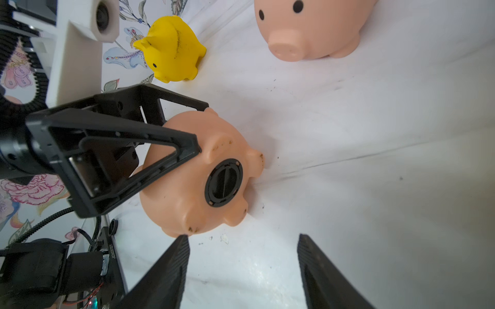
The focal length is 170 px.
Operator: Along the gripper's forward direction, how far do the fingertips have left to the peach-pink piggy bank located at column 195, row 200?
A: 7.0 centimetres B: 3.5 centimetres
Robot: B
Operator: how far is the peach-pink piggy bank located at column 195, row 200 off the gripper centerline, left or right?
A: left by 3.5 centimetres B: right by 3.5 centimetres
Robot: A
